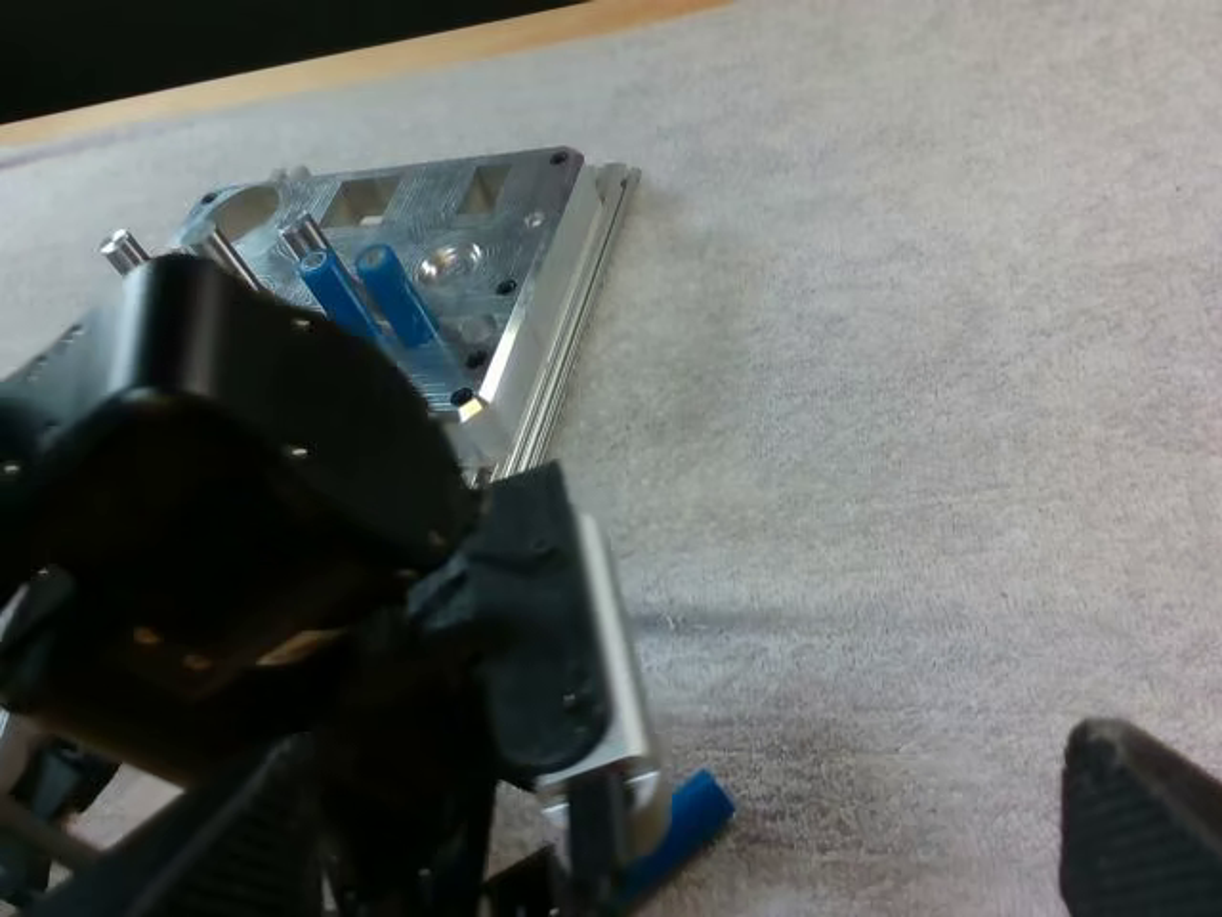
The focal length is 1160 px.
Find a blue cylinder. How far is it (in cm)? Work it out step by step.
Location: (379, 268)
Opposite edges: (367, 249), (424, 342)
Span in pixels = √((424 - 367)² + (342 - 249)²) = 109 px
Physical span ≈ 4.8 cm
Depth = focal length · physical span / span in pixels = 1160 · 4.8 / 109 = 51.1 cm
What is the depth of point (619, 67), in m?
0.73
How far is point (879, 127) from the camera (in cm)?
61.3
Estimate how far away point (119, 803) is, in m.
0.48
